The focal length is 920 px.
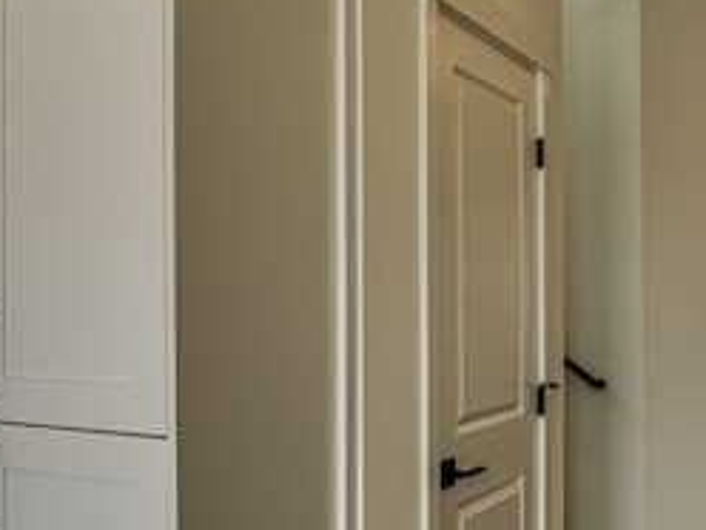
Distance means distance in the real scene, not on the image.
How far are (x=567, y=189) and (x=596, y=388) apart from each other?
2.93 feet

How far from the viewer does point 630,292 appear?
3.94 meters

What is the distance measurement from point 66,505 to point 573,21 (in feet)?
10.8

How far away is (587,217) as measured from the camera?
4057mm

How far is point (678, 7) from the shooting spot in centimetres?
403

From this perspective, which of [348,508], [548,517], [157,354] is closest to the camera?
[157,354]

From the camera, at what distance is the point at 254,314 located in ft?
5.45

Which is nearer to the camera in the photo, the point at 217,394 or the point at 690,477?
the point at 217,394

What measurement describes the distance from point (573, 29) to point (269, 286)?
288 centimetres

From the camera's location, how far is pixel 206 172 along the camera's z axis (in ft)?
5.10

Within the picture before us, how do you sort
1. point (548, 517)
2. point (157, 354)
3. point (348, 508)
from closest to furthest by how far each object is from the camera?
point (157, 354) → point (348, 508) → point (548, 517)

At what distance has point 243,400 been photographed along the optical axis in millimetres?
1623

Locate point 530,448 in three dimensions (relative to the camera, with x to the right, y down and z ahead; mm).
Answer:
(538, 555, 2749)

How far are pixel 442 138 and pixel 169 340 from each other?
1.02 metres

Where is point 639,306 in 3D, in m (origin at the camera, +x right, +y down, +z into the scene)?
(1.23, 0.18, 3.92)

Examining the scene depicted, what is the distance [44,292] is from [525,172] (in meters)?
1.56

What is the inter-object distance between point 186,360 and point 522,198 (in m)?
1.47

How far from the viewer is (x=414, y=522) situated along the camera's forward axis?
209 cm

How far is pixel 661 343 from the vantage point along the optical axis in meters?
3.94

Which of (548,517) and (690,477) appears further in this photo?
(690,477)

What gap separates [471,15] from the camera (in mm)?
2356

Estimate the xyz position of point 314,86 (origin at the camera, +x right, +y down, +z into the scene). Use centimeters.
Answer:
(-8, -35, 186)
